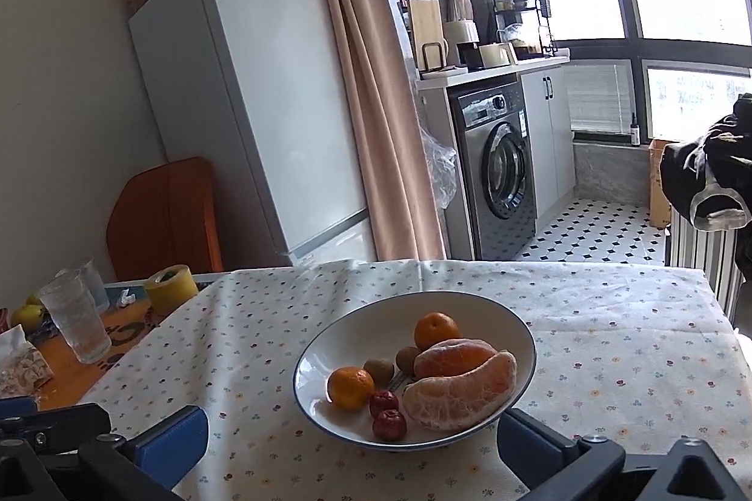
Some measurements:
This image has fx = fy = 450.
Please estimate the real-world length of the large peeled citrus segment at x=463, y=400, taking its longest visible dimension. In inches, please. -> 3.4in
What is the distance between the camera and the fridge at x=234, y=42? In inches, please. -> 37.1in
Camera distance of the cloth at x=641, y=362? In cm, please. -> 33.7cm
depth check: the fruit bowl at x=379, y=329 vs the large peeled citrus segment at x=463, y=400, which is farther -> the fruit bowl
